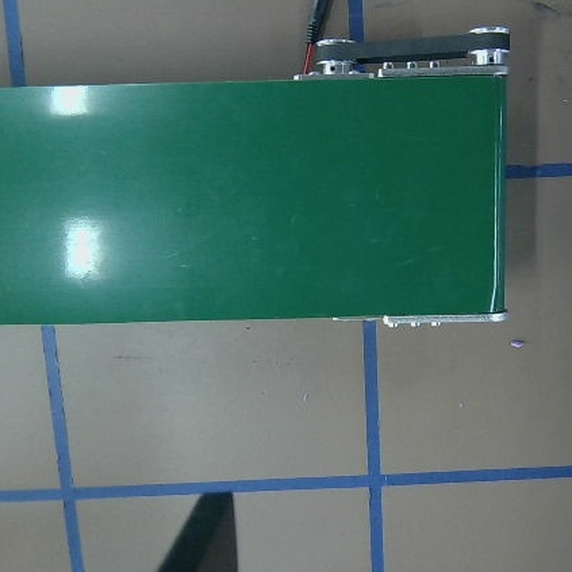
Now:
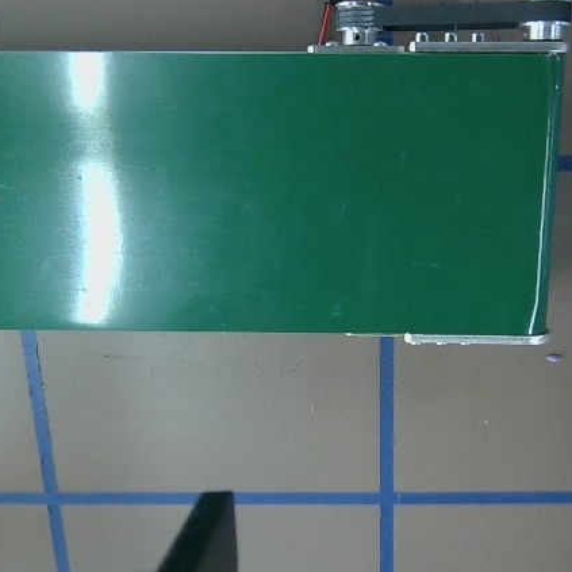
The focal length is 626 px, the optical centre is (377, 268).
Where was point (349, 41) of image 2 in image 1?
[328, 71]
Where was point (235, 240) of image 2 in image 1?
[236, 239]
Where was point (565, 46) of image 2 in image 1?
[506, 69]
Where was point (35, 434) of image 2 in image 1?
[53, 433]
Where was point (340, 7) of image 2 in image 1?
[319, 45]
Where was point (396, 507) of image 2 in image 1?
[384, 489]
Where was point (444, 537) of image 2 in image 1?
[428, 516]
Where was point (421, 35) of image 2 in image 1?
[387, 64]
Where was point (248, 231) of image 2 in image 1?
[246, 232]
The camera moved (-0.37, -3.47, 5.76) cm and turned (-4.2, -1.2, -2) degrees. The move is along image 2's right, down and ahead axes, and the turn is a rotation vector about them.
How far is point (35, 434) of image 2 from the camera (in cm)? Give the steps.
In image 1: (53, 433)
Lens distortion: small
Corrected for the turn = (53, 433) rotated by (4.2, 1.2, 2) degrees = (70, 373)
Shift in y = 373 - 434 = -61 px
Pixels from centre = 373 - 268 = 105 px
Depth = (focal length · move down - pixels from centre · move ahead) / shift = (626 · (-3.47) - 105 · 5.76) / (-61) = (-2172.22 - 604.8) / (-61) = -2777.02 / (-61) = 45.5 cm
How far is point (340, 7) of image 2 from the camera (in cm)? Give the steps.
In image 1: (319, 45)
Lens distortion: small
Corrected for the turn = (319, 45) rotated by (4.2, 1.2, 2) degrees = (340, -10)
Shift in y = -10 - 7 = -17 px
Pixels from centre = -10 - 268 = -278 px
Depth = (focal length · move down - pixels from centre · move ahead) / shift = (626 · (-3.47) - (-278) · 5.76) / (-17) = (-2172.22 - (-1601.28)) / (-17) = -570.94 / (-17) = 33.6 cm
